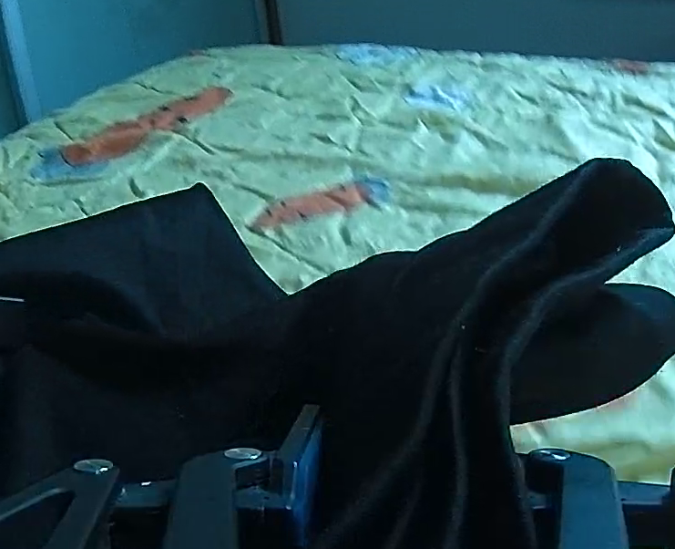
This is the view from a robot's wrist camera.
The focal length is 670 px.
closer one? point (x=223, y=120) / point (x=231, y=33) -> point (x=223, y=120)
Range to point (x=230, y=67)? [centimetres] -> ~82.5 cm
is point (x=158, y=39) further away than 100 cm from cam -> yep
Could you work out the distance between point (x=231, y=33) and point (x=273, y=212)? [centimetres] -> ~129.9 cm
